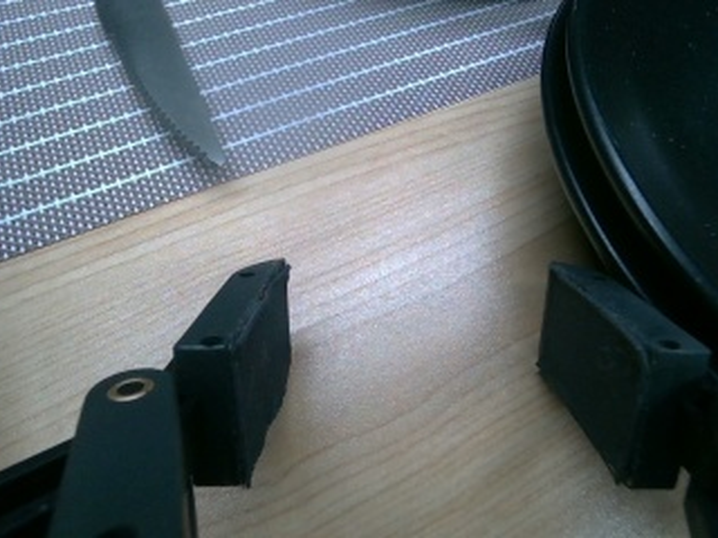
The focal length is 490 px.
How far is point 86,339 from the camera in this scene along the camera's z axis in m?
0.109

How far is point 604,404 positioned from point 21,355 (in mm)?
117

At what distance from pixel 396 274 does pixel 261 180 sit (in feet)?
0.151

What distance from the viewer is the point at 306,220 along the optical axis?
0.126 metres

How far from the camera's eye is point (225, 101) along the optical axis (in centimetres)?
14.9

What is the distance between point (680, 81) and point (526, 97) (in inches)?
1.66

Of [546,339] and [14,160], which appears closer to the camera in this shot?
[546,339]

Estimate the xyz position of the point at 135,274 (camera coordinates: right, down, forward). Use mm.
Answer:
(-53, 1, 118)

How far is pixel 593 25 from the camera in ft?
0.365

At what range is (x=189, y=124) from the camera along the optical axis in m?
0.139

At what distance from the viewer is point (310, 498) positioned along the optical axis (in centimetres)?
9.3

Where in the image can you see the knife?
[158, 68]

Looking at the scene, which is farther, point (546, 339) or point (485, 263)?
point (485, 263)

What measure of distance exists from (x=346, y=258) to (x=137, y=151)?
0.069 metres

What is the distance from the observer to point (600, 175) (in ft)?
0.316

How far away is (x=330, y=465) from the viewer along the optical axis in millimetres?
96

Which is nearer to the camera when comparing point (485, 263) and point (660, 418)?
point (660, 418)

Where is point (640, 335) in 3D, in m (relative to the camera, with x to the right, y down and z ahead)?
(0.040, 0.009, 0.068)
